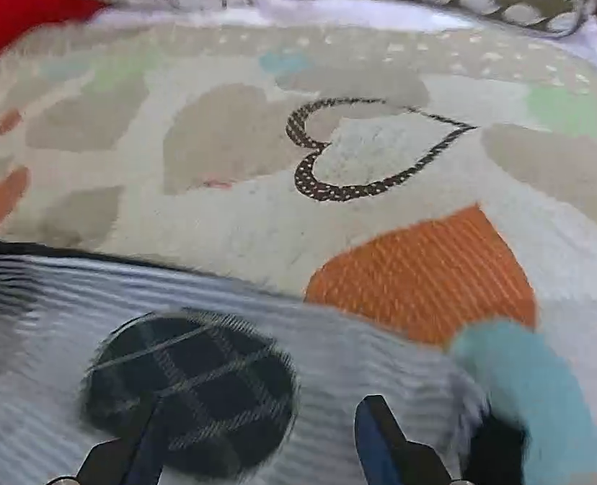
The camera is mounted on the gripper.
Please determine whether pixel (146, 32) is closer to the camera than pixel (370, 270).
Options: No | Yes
No
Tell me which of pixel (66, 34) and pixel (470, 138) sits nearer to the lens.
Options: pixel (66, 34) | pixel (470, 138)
pixel (470, 138)
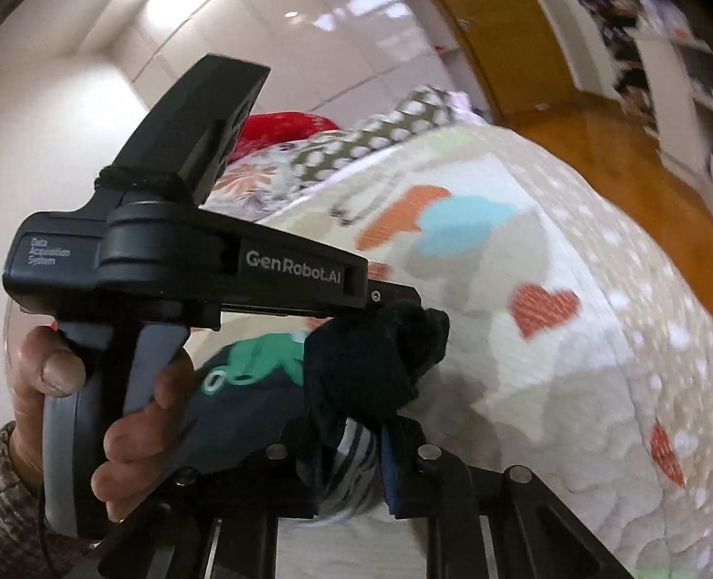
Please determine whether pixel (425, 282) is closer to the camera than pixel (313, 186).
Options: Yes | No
Yes
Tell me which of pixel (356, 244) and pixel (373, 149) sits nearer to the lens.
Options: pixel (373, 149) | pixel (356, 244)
pixel (356, 244)
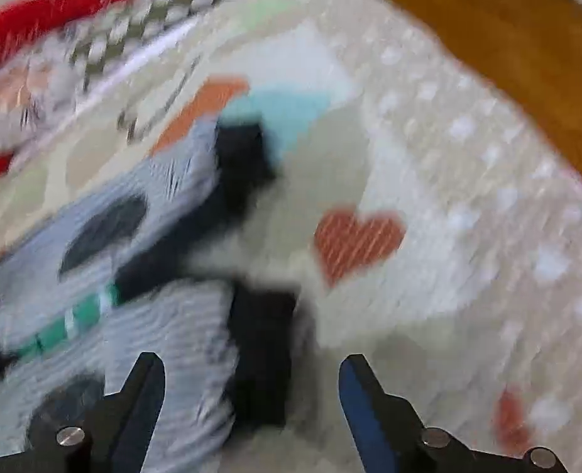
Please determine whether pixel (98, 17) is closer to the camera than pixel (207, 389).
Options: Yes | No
No
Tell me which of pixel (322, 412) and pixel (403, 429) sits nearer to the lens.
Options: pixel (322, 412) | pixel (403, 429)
pixel (403, 429)
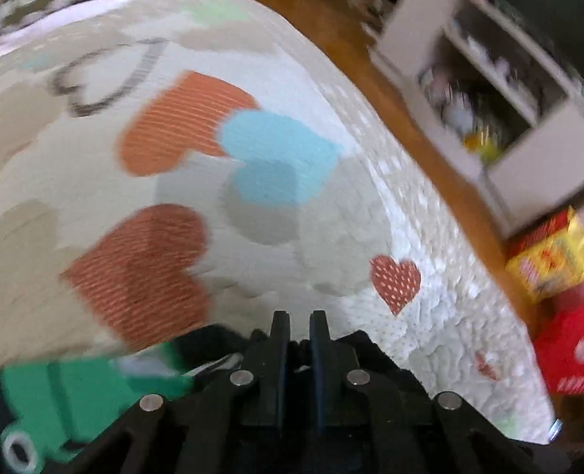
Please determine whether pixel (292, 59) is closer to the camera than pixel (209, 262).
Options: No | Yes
No
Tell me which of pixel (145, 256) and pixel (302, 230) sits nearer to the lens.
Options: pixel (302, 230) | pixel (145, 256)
pixel (145, 256)
